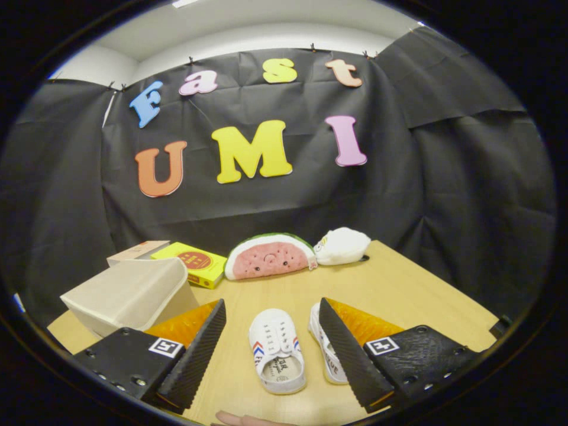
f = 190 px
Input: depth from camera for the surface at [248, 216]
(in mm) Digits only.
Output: 892
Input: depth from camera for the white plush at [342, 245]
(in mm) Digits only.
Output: 567
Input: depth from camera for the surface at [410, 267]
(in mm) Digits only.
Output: 480
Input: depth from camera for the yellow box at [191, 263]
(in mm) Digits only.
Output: 559
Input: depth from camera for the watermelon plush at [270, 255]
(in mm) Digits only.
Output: 565
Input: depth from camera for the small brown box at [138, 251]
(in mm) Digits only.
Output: 587
